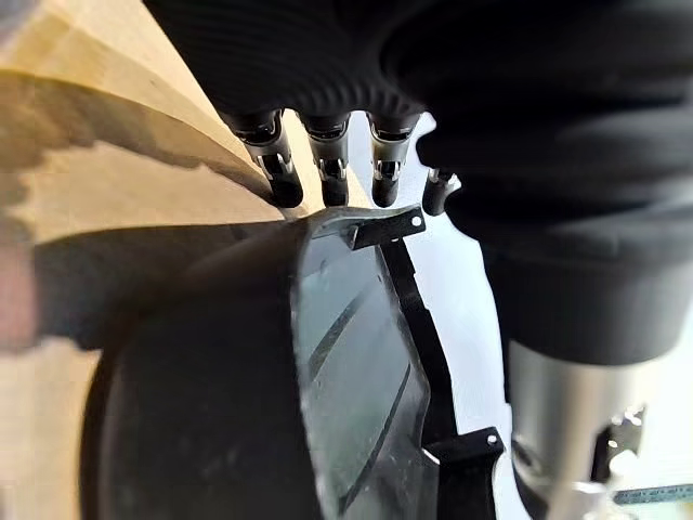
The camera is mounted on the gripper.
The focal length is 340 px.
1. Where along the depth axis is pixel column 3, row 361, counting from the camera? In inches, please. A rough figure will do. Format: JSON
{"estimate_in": 3}
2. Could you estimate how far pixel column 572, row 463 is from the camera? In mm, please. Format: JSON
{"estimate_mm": 74}
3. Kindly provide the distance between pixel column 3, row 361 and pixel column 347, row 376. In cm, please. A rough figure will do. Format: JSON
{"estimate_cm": 13}
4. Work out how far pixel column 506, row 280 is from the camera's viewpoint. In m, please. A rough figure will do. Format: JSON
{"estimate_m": 0.07}
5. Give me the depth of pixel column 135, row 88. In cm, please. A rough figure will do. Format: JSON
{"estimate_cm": 12}
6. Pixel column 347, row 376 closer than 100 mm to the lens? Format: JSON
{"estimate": false}
